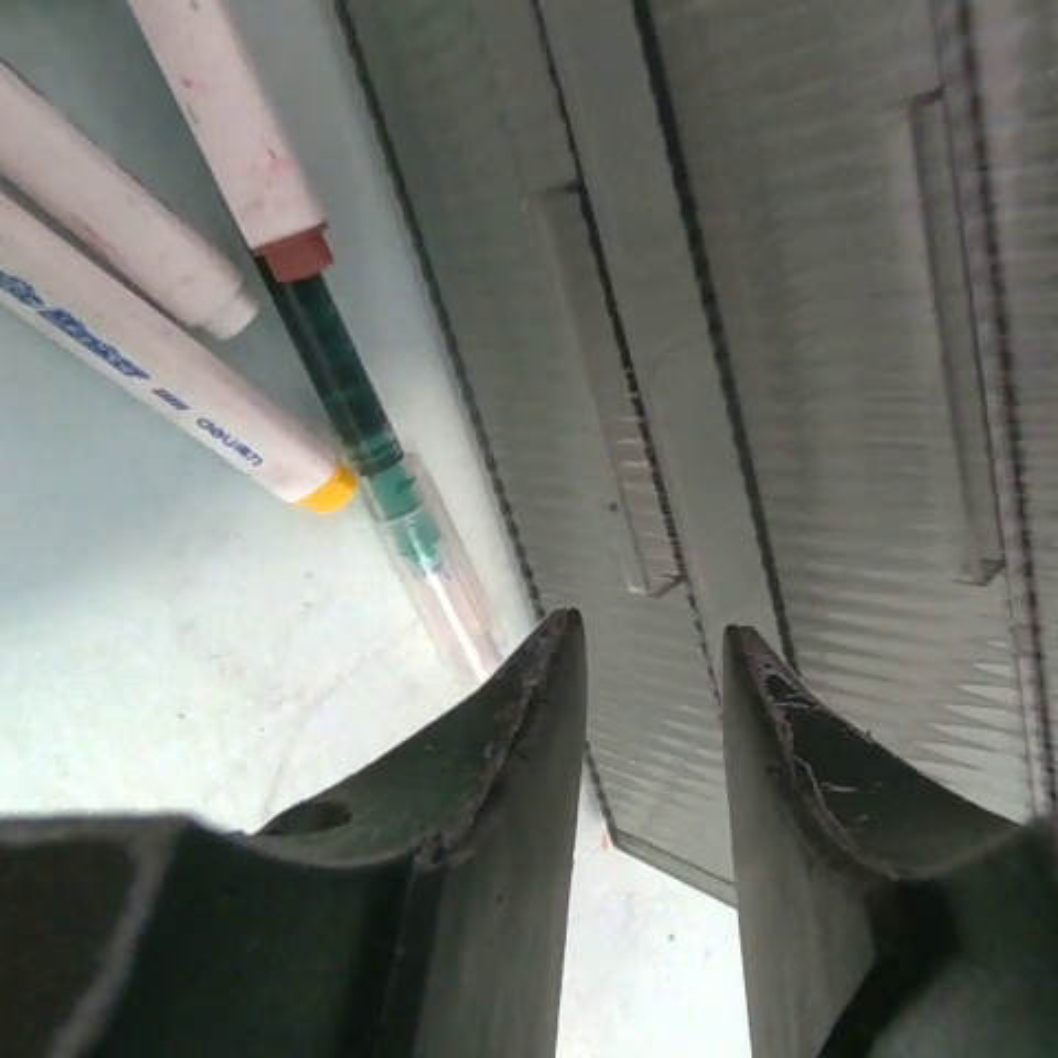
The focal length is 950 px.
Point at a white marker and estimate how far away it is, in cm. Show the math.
Position in the image: (162, 263)
Endpoints: (8, 178), (61, 113)
Size in the image = √((61 − 8)² + (178 − 113)²) = 84 px
True size ≈ 1.2 cm
Depth = focal length × true size ÷ size in the image = 950 × 1.2 ÷ 84 = 13.6 cm
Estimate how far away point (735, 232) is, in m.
0.125
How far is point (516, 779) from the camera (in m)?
0.086
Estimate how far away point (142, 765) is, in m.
0.157
